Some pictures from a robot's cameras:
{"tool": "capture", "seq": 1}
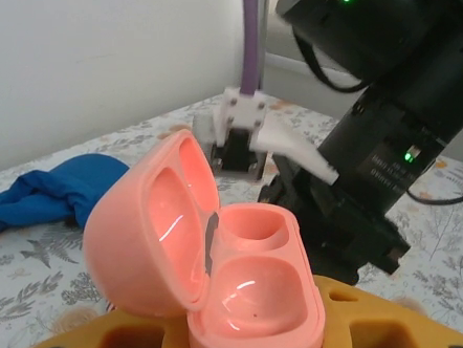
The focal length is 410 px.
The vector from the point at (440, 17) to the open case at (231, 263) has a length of 187 mm.
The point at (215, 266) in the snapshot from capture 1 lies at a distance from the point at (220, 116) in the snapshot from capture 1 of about 146 mm.
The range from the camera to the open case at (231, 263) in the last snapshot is 75 mm.
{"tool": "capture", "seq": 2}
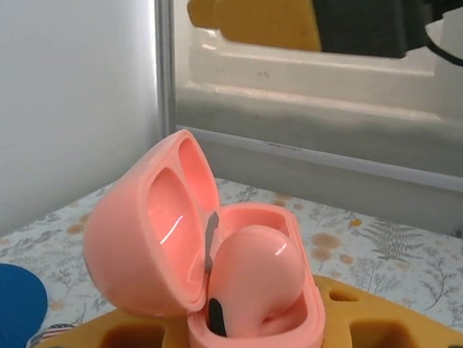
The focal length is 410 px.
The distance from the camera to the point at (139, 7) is 859 mm.
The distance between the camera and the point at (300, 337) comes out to 59 mm.
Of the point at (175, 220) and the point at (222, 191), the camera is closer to the point at (175, 220).
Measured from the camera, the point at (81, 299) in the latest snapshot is 542 mm away.
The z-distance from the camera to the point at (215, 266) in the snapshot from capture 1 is 75 mm.
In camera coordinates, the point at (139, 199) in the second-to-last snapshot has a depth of 61 mm.
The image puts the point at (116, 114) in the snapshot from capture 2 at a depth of 878 mm.
